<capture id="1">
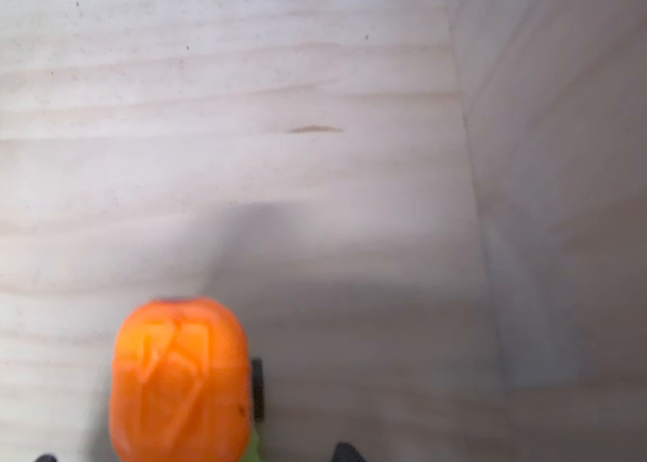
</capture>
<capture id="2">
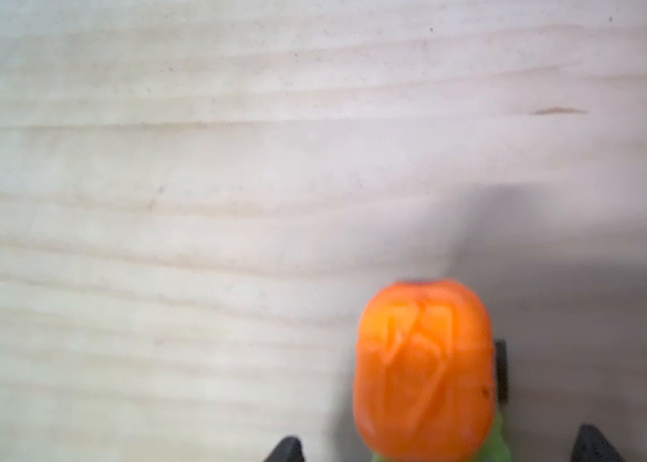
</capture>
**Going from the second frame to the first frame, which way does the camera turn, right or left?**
right

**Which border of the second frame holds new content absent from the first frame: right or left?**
left

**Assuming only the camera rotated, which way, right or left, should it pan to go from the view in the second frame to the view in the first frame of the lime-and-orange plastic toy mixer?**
right

